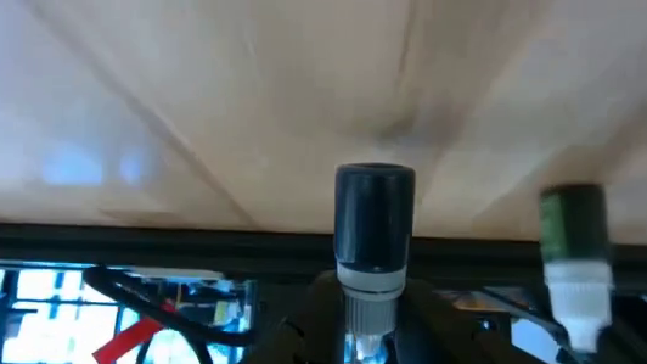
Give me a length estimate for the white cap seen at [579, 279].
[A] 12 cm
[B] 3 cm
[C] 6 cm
B
